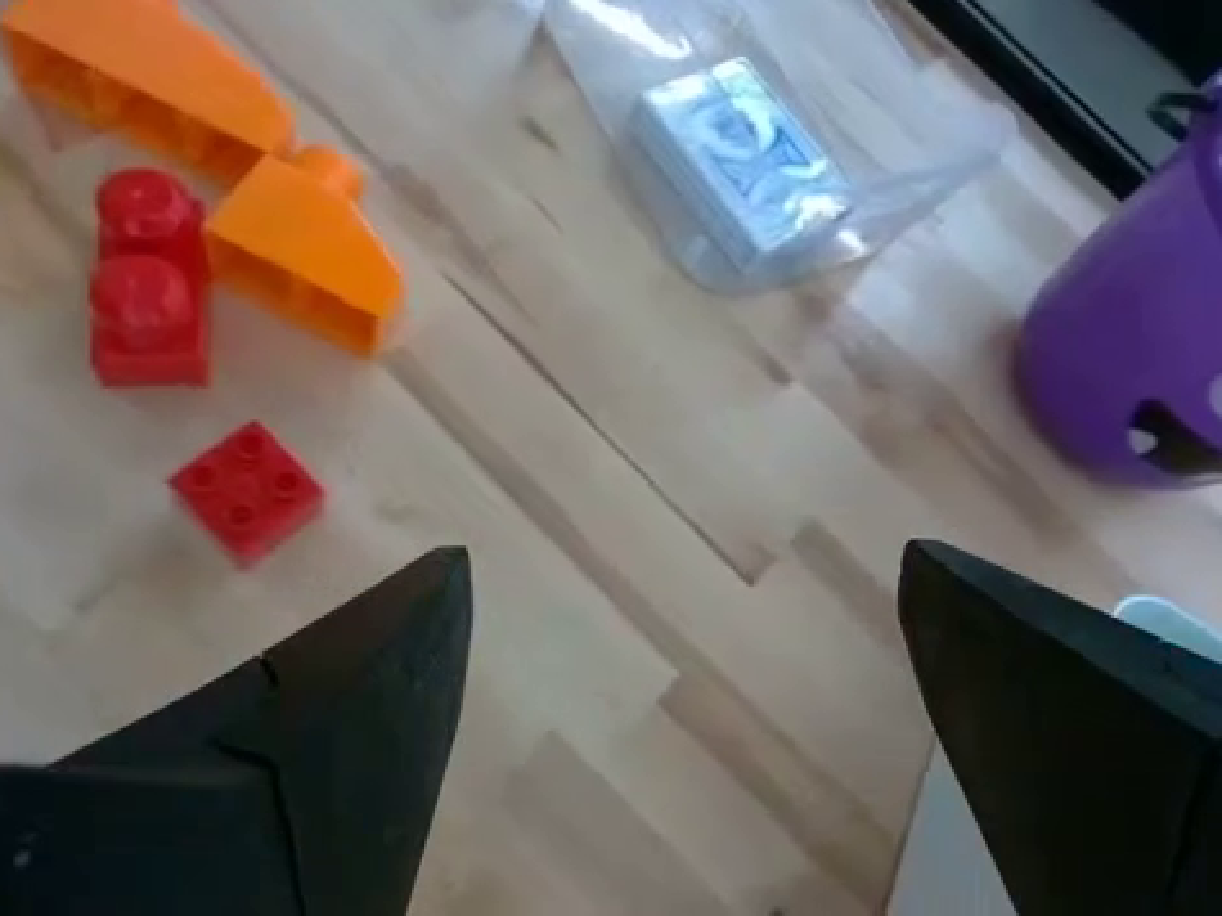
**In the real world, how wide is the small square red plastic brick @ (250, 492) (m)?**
Edge to edge, the small square red plastic brick @ (250, 492) spans 0.031 m.

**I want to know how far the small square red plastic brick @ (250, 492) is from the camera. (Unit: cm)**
The small square red plastic brick @ (250, 492) lies at roughly 24.9 cm from the camera.

